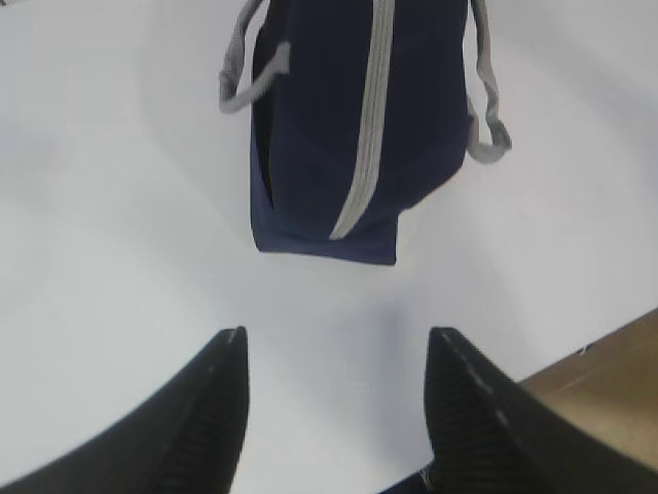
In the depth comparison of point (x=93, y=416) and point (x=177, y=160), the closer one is point (x=93, y=416).
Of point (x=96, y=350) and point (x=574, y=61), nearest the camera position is point (x=96, y=350).
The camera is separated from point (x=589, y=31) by 0.590 m.
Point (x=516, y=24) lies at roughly 0.584 m from the camera.
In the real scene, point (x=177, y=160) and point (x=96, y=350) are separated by 0.190 m, point to point.
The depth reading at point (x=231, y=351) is 0.102 m.
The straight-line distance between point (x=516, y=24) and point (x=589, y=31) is 0.087 m.
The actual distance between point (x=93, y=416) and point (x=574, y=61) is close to 0.603 m.
